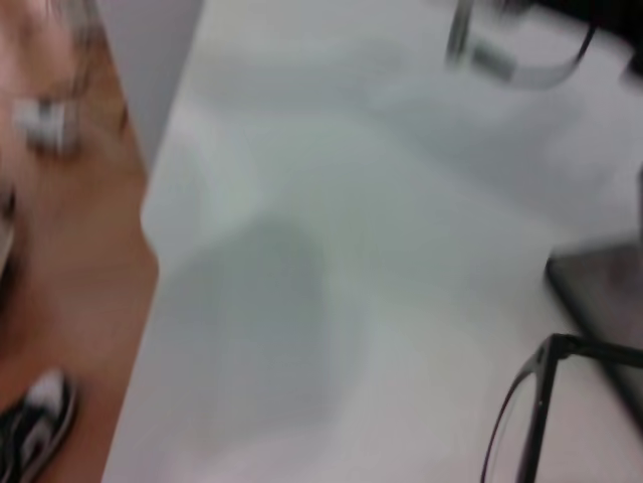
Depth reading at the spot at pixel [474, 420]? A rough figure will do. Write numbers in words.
thirty-three centimetres
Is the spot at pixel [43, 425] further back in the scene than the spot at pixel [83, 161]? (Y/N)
N
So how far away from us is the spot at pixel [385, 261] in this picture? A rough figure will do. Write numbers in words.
forty centimetres
